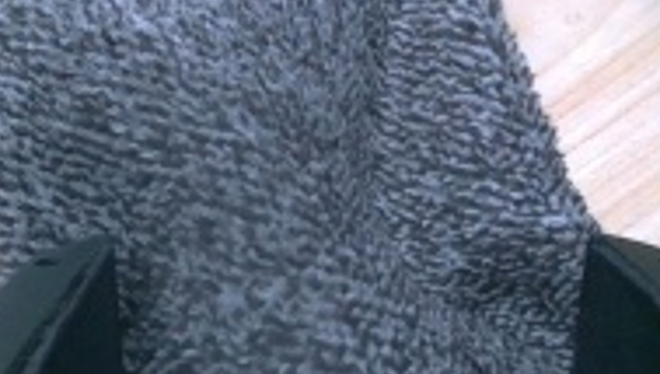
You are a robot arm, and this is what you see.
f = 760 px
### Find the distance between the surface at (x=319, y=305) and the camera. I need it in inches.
It's 3.8 in away.

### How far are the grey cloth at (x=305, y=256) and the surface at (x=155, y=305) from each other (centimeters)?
2.1 cm

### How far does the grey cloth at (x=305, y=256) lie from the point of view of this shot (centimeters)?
That's 9.9 cm.

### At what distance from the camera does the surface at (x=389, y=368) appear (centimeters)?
Maybe 9.2 cm.

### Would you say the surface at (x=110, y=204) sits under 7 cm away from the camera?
No

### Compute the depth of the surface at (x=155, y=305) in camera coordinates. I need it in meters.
Depth: 0.096 m.

